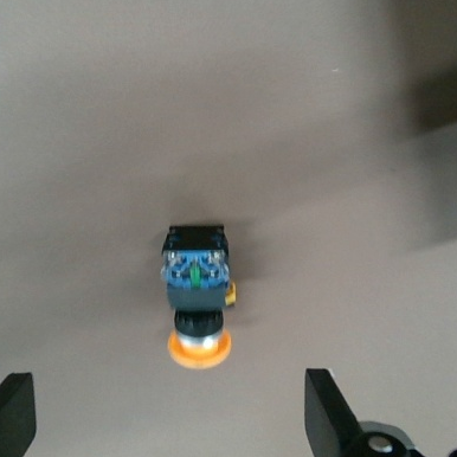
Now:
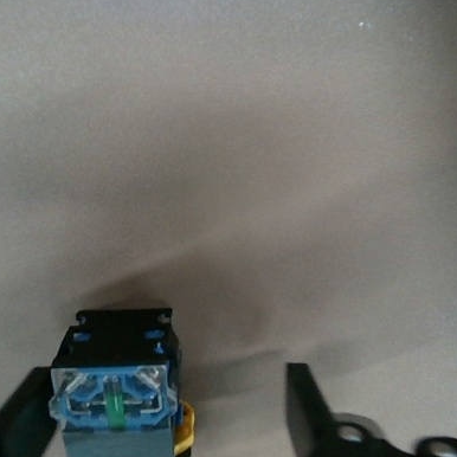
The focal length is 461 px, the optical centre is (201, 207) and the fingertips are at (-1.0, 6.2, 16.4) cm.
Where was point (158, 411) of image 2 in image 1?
[218, 278]
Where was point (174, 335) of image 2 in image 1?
[225, 240]
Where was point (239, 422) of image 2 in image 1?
[259, 296]
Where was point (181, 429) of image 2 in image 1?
[228, 291]
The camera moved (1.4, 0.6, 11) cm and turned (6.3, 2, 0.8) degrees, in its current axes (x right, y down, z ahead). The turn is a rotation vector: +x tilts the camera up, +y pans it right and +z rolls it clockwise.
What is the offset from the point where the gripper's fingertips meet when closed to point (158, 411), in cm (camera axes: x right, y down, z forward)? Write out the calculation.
In image 1: (218, 278)
Lens distortion: small
Corrected for the turn = (218, 278) rotated by (-6.3, -2, -0.8) degrees = (203, 331)
Disparity in y = 331 − 411 = -80 px
Pixels from centre = 331 − 207 = 124 px
Depth = (focal length × move down − pixels from centre × move ahead) ÷ disparity = (461 × 0.6 − 124 × 11) ÷ (-80) = (276.6 − 1364) ÷ (-80) = -1087.4 ÷ (-80) = 13.6 cm
Right of the camera = (x − centre x) × depth ÷ focal length = (158 − 201) × 13.6 ÷ 461 = -1.3 cm
Down from the camera = (y − centre y) × depth ÷ focal length = (411 − 207) × 13.6 ÷ 461 = 6.0 cm
From the fingertips = (right, down, depth) − fingertips = (-1.3, 6.0, 13.6) − (-1.0, 6.2, 16.4) = (-0.3, -0.2, -2.8) cm
Between the fingers? maybe
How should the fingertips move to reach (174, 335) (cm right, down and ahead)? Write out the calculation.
In image 1: (225, 240)
Lens distortion: small
Corrected for the turn = (225, 240) rotated by (-6.3, -2, -0.8) degrees = (210, 291)
Disparity in y = 291 − 335 = -44 px
Pixels from centre = 291 − 207 = 84 px
Depth = (focal length × move down − pixels from centre × move ahead) ÷ disparity = (461 × 0.6 − 84 × 11) ÷ (-44) = (276.6 − 924) ÷ (-44) = -647.4 ÷ (-44) = 14.7 cm
Right of the camera = (x − centre x) × depth ÷ focal length = (174 − 201) × 14.7 ÷ 461 = -0.9 cm
Down from the camera = (y − centre y) × depth ÷ focal length = (335 − 207) × 14.7 ÷ 461 = 4.1 cm
From the fingertips = (right, down, depth) − fingertips = (-0.9, 4.1, 14.7) − (-1.0, 6.2, 16.4) = (0.1, -2.1, -1.7) cm
Between the fingers? no
